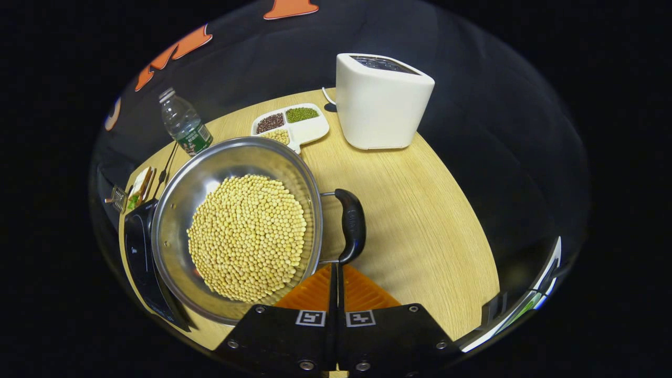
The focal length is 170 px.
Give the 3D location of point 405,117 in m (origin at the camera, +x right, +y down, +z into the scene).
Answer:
(0.094, -0.120, 0.198)

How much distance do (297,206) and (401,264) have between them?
0.152 meters

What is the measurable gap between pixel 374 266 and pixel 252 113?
0.474 m

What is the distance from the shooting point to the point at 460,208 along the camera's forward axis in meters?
0.210

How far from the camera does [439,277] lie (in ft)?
0.524

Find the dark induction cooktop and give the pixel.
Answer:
(137, 251)

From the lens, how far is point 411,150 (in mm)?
273

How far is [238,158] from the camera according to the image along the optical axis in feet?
0.684

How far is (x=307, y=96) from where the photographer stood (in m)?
0.402

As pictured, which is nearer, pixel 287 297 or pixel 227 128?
pixel 287 297

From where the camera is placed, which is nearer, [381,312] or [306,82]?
[381,312]

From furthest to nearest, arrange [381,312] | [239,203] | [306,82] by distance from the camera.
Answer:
[306,82] > [239,203] > [381,312]

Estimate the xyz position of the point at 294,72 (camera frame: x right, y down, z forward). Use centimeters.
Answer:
(-13.2, -42.2, 37.6)

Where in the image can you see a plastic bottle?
(184, 123)

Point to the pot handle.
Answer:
[350, 224]

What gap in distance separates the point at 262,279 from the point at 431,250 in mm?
212

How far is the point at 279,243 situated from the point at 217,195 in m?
0.136

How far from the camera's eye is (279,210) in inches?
7.95

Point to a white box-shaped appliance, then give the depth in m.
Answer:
[380,102], 0.178 m

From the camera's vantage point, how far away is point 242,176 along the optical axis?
0.744 ft

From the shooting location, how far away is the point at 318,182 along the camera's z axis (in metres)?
0.240
